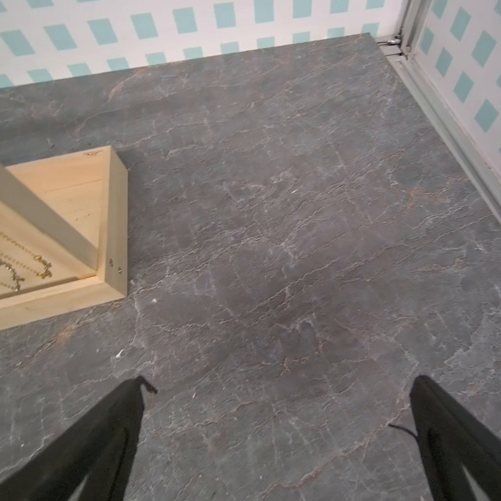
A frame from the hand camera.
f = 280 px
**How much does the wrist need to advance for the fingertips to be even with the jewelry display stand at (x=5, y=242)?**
110mm.

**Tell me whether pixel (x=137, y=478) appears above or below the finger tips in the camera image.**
Below.

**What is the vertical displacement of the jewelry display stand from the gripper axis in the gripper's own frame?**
Up: 1mm.

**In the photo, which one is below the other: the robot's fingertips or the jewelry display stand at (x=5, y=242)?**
The robot's fingertips.

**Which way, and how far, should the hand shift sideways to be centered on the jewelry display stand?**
Left: 189mm.

